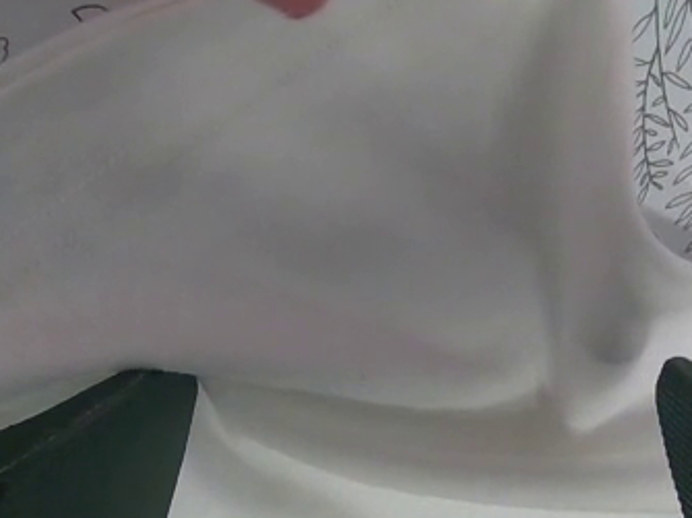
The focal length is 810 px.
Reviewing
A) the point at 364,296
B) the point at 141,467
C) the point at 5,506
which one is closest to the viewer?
the point at 5,506

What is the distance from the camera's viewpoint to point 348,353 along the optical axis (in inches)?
6.08

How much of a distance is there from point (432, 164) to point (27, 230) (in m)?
0.069

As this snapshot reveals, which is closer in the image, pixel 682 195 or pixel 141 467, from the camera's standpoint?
pixel 141 467

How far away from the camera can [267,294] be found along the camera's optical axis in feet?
0.485

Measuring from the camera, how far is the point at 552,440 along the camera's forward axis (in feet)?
0.560

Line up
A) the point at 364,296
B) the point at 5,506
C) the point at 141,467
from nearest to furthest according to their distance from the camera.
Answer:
the point at 5,506 < the point at 141,467 < the point at 364,296

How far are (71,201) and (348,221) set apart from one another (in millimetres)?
46

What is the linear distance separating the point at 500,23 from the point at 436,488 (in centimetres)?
9.6

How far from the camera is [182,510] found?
0.544ft

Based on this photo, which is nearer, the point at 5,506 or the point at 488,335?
the point at 5,506

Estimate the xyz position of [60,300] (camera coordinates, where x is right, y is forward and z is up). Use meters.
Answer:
(-0.048, 0.143, -0.007)

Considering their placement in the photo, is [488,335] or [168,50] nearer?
[168,50]

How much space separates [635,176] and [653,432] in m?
0.059

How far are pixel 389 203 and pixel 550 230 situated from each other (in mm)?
32

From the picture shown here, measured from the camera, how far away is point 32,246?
5.46 inches

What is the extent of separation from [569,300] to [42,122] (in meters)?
0.100

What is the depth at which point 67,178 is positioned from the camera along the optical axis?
136mm

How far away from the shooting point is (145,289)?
145mm

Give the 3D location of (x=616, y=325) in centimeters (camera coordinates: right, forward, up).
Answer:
(5.5, 16.1, -1.3)

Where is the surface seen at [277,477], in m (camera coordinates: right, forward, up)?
(-0.013, 0.165, -0.044)

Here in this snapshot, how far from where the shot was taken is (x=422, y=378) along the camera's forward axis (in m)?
0.160

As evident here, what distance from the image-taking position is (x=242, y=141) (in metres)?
0.139
